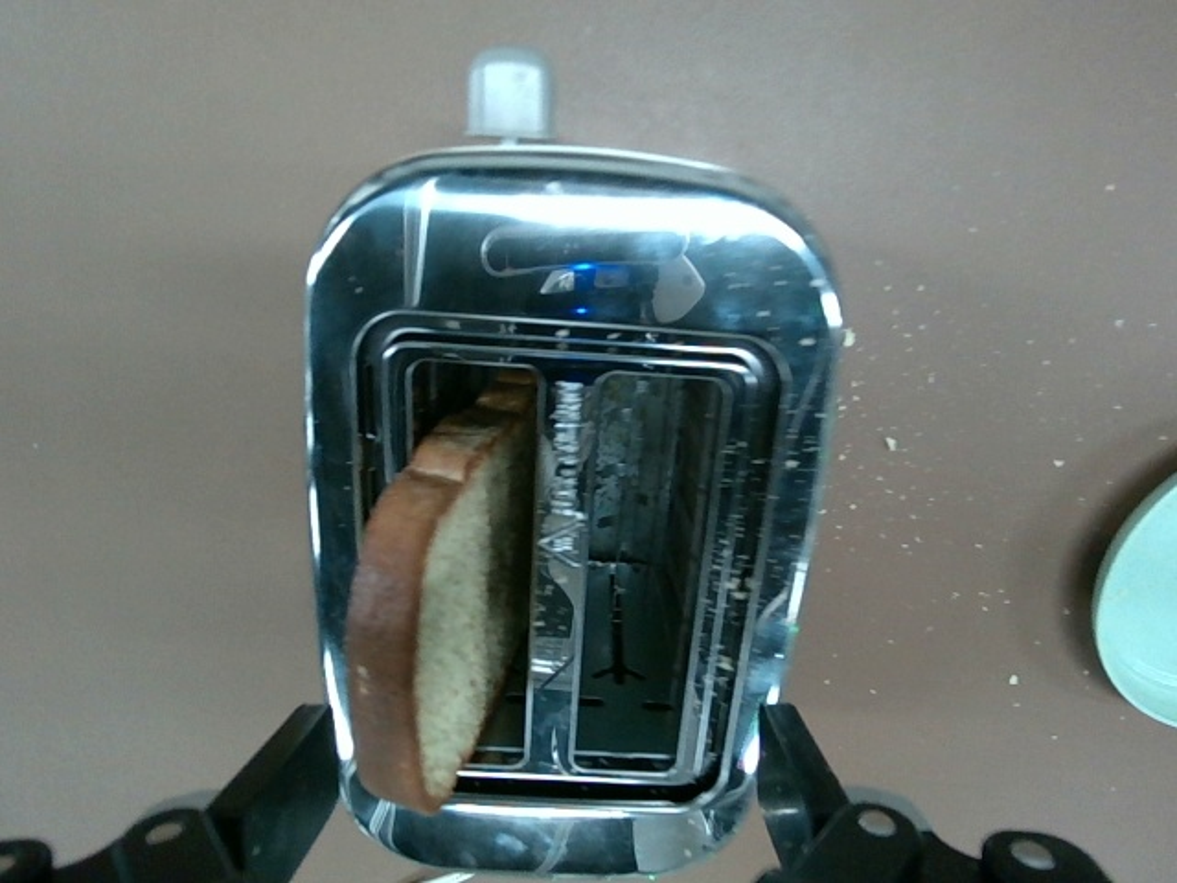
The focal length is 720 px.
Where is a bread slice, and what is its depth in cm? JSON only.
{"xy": [444, 571], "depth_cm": 18.7}
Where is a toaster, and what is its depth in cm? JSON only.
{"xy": [659, 293], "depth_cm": 18.6}
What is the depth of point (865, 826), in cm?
10.3
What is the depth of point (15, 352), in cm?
37.3
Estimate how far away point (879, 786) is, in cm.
47.6
